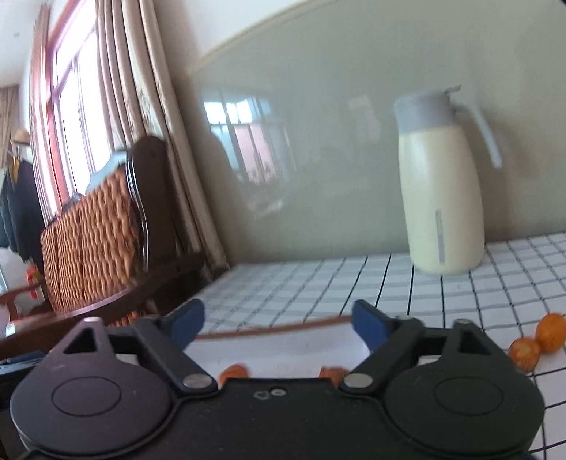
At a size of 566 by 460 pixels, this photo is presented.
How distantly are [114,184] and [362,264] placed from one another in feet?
2.119

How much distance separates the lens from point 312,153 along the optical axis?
1.793 feet

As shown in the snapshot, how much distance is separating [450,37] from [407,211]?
1.159 feet

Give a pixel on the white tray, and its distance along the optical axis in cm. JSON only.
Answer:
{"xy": [278, 351], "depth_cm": 28.4}

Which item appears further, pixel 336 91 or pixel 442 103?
pixel 336 91

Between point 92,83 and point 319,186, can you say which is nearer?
point 319,186

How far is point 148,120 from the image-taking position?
65.7 cm

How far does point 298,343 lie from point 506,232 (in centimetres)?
44.1

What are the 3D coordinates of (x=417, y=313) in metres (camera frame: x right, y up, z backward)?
(0.168, -0.103, -0.299)

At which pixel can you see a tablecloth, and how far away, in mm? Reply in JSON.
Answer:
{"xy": [468, 283], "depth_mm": 313}

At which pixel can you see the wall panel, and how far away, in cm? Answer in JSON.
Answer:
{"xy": [315, 144], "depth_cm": 53.7}

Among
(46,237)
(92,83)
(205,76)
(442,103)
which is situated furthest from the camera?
(46,237)

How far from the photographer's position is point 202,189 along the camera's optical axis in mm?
690

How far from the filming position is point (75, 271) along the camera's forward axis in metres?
0.876

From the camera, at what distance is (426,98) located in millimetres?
306

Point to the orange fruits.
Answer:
(551,332)

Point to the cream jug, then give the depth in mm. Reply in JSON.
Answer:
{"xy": [441, 203], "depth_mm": 328}

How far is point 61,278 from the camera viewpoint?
102.8 cm

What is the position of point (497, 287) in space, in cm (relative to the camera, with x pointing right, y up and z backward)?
(28.5, -7.4, -27.3)

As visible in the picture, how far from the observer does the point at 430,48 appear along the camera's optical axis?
36.6cm

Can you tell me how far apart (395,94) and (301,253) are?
0.400 m

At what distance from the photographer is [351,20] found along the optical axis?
414 mm
